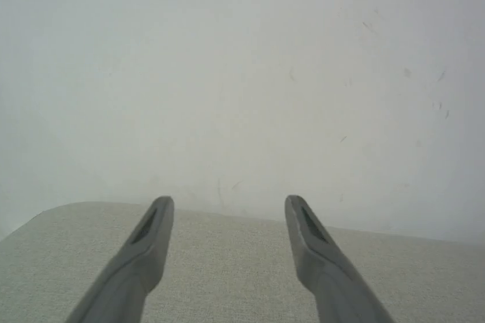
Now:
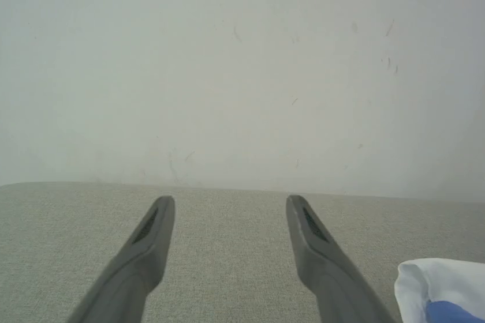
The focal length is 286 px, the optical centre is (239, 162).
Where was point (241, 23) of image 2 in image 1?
[296, 67]
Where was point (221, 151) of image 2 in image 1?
[267, 182]
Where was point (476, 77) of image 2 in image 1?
out of view
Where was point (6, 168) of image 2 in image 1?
[70, 184]
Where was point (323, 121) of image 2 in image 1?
[369, 161]
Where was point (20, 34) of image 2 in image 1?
[98, 69]
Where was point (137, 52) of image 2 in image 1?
[198, 89]
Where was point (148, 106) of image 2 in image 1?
[203, 138]
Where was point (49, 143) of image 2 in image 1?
[111, 164]
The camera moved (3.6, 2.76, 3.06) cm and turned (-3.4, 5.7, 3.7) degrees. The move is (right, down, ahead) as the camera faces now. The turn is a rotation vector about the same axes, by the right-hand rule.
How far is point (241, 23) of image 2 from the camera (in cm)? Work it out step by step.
Same point in image 1: (296, 67)
Lens distortion: small
With the camera's turn undone = (296, 67) rotated by (3.4, -5.7, -3.7) degrees = (261, 47)
Shift in y = 47 - 23 = 24 px
Pixels from centre = 47 - 162 = -115 px
Depth = (focal length * move down - pixels from centre * move ahead) / shift = (286 * 2.76 - (-115) * 3.06) / 24 = (789.36 - (-351.9)) / 24 = 1141.26 / 24 = 47.6 cm
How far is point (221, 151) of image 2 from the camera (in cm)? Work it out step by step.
Same point in image 1: (267, 182)
Lens distortion: small
With the camera's turn undone = (267, 182) rotated by (3.4, -5.7, -3.7) degrees = (239, 164)
Shift in x = 239 - 221 = 18 px
Pixels from centre = 239 - 239 = 0 px
Depth = (focal length * move right - pixels from centre * move ahead) / shift = (286 * 3.6 - 0 * 3.06) / 18 = (1029.6 - 0) / 18 = 1029.6 / 18 = 57.2 cm
